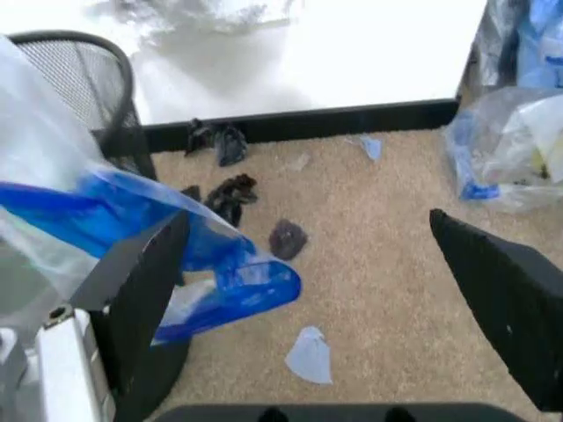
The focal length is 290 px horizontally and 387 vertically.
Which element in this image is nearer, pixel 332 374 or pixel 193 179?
pixel 332 374

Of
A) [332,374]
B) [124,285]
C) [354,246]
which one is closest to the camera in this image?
[124,285]

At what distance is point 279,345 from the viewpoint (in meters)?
0.385

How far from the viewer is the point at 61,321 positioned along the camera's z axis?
0.208 ft

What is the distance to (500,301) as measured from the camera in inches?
3.37

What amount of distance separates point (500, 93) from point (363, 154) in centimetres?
27.0

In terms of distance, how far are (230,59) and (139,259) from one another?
0.482 meters

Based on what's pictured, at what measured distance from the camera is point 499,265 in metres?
0.085

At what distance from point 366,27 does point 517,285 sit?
497 millimetres

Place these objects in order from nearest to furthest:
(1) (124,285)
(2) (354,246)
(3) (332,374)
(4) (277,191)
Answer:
(1) (124,285) < (3) (332,374) < (2) (354,246) < (4) (277,191)

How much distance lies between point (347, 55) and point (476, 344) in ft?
1.310

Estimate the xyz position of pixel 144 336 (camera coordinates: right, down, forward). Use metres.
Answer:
(-0.040, 0.027, 0.085)

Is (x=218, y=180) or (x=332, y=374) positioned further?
(x=218, y=180)

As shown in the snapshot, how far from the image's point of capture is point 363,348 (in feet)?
1.236

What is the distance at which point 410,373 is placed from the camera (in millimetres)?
358

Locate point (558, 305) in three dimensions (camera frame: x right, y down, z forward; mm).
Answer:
(68, 17, 69)

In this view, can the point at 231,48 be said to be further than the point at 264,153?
No

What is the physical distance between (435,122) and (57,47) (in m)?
0.640

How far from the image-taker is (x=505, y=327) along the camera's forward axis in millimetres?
84

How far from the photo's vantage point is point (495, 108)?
0.530 m

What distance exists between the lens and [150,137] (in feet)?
1.899

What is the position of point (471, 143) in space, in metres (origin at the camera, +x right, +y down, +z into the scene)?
(0.353, -0.097, 0.518)

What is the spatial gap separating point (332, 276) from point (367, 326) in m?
0.075
